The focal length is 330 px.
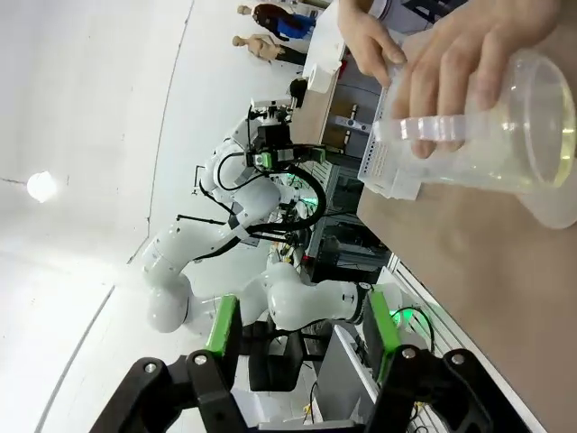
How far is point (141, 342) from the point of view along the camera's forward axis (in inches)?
116.59

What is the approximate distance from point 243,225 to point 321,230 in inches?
47.27

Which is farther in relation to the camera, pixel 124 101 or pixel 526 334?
pixel 124 101

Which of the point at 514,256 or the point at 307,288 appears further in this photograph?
the point at 307,288

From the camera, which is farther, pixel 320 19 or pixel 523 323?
pixel 320 19

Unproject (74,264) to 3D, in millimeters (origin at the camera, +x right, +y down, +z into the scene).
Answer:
(-2965, 592, 3786)

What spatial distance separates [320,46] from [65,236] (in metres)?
4.627

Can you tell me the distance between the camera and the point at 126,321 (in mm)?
3174

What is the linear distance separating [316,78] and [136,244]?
13.759 feet

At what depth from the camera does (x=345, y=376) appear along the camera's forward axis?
3.264ft

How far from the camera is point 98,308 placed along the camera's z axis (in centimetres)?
318.3

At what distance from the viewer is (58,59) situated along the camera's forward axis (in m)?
3.912

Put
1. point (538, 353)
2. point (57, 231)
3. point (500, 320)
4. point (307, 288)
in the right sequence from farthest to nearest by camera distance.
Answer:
point (57, 231)
point (307, 288)
point (500, 320)
point (538, 353)

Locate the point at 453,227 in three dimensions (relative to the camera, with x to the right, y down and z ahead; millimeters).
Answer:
(310, 11, 567)

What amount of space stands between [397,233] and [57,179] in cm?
562.4

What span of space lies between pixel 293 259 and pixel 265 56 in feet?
11.716

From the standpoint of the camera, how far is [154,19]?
4.097m

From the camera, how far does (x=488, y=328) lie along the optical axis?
426 mm

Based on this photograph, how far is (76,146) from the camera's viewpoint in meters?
4.418

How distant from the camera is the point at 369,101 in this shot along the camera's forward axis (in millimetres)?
3346

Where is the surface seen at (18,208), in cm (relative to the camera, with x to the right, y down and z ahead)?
(-487.3, -23.3, 440.3)

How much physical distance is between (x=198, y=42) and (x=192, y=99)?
0.916m

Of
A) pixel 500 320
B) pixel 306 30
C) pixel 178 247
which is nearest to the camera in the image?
pixel 500 320
